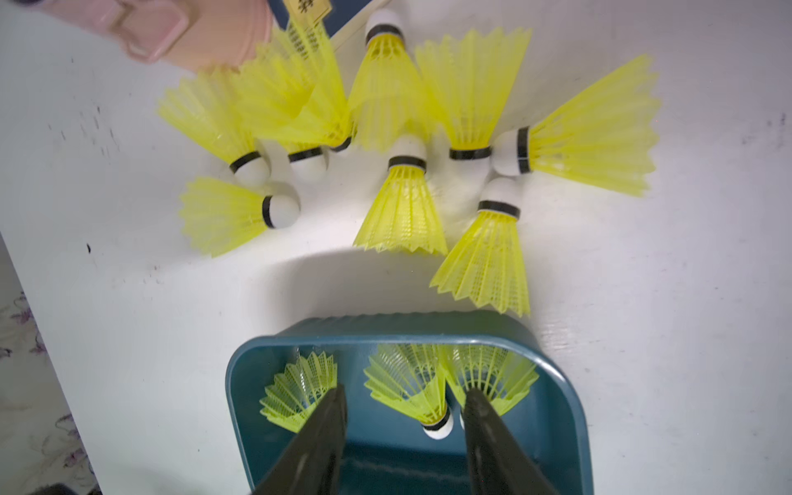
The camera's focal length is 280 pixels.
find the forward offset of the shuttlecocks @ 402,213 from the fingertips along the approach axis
10.2 cm more.
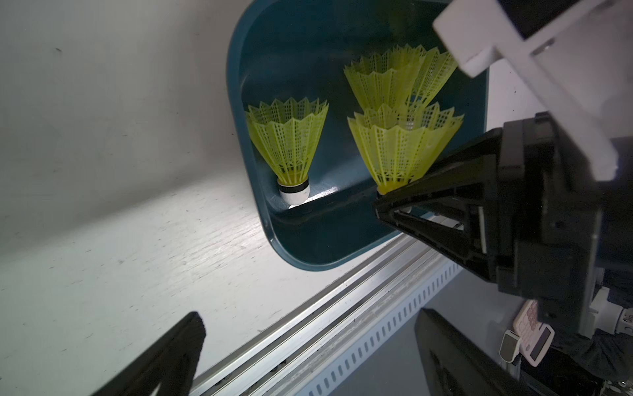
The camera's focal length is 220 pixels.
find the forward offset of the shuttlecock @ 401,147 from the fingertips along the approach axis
7.6 cm more.
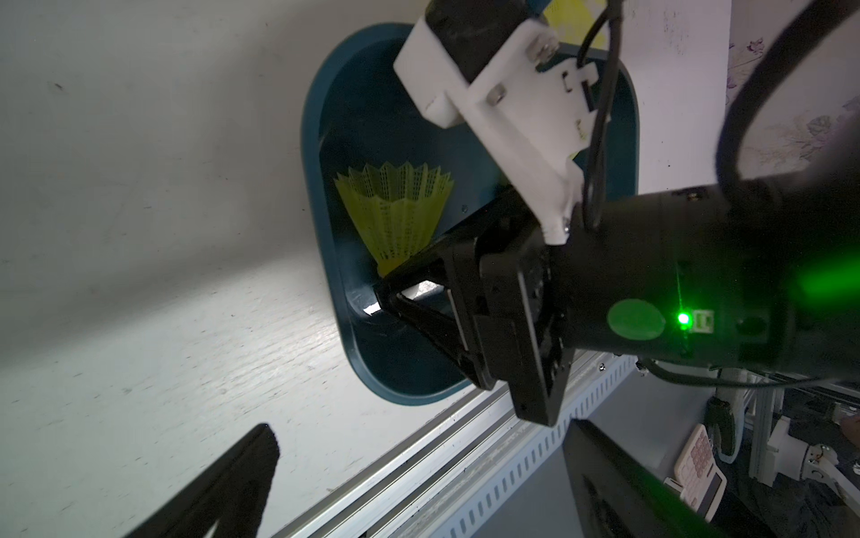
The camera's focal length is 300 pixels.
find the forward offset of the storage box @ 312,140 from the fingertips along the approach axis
5.4 cm more.
